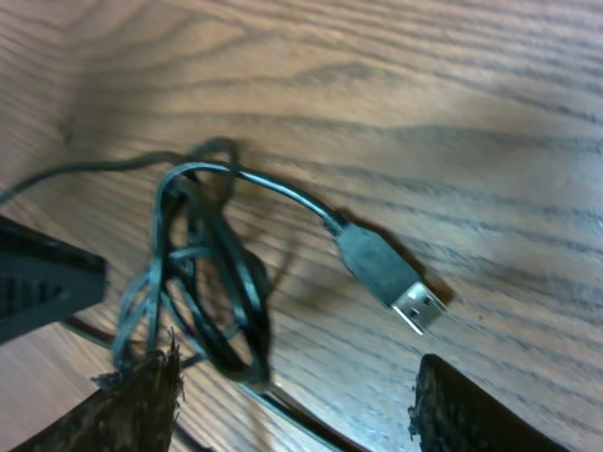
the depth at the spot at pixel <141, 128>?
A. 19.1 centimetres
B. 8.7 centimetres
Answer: A.
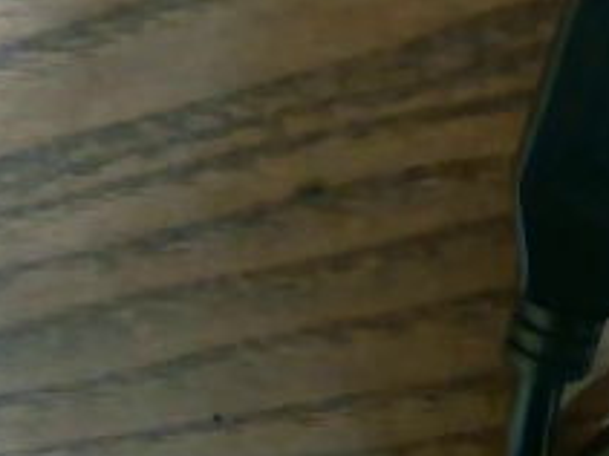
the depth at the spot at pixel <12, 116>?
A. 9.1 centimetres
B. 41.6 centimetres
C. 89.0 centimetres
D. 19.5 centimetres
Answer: A.
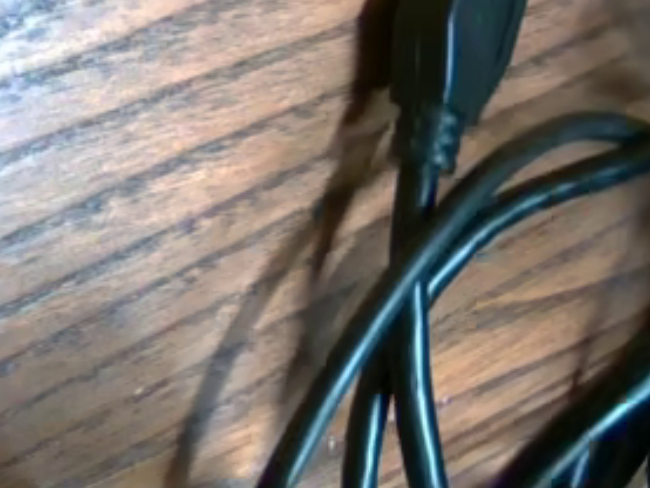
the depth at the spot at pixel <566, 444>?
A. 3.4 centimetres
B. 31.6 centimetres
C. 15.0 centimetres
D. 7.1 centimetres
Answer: C.
